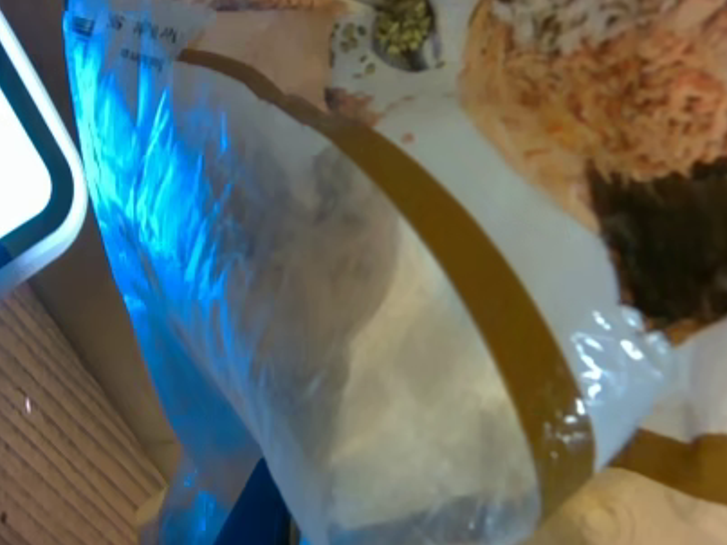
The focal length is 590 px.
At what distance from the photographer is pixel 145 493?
284 millimetres

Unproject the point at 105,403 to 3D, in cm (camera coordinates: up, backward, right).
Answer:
(-6.3, -27.1, -12.4)

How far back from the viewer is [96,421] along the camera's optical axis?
0.863 ft

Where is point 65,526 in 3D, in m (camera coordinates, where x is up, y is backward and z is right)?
(-0.106, -0.235, -0.125)

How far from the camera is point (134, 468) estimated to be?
0.280m

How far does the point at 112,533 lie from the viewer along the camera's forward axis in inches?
10.21

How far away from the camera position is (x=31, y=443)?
8.97 inches

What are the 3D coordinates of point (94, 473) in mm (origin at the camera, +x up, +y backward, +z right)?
(-91, -256, -122)

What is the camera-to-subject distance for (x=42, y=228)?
0.152 m

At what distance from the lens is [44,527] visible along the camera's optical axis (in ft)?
0.740

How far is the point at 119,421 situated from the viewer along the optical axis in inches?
10.95

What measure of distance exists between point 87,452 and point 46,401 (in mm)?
32

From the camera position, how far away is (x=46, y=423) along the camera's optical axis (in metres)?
0.236
